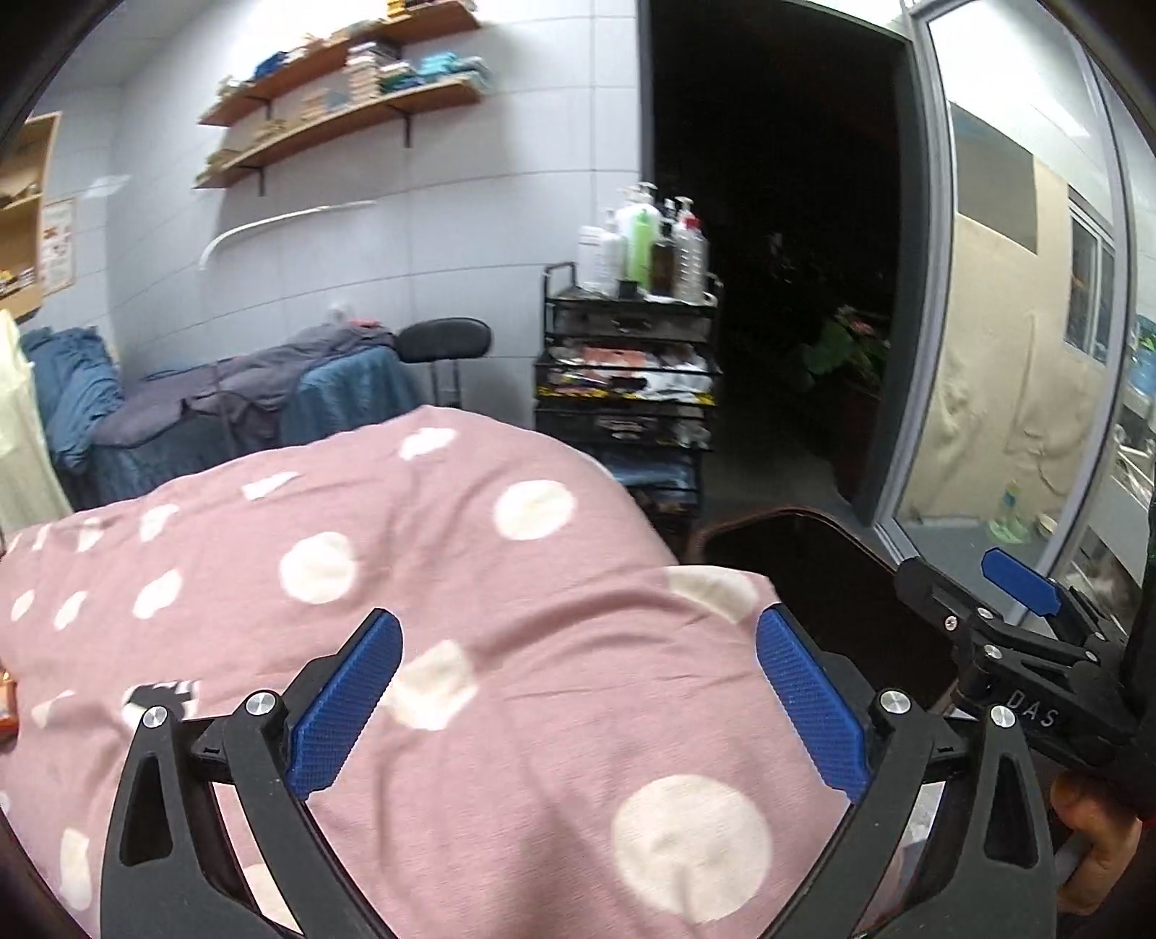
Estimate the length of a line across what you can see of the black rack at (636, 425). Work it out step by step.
True size ≈ 31.5 cm
Opposite edges: (536, 397), (713, 413)
Size in pixels = √((713 - 536)² + (413 - 397)²) = 178 px
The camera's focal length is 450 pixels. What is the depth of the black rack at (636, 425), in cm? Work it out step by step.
Depth = focal length × true size / size in pixels = 450 × 31.5 / 178 = 79.6 cm
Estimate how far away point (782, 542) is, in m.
0.488
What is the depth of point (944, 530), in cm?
136.3
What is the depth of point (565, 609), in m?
0.252
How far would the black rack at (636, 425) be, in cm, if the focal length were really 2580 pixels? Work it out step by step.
Depth = focal length × true size / size in pixels = 2580 × 31.5 / 178 = 456.6 cm
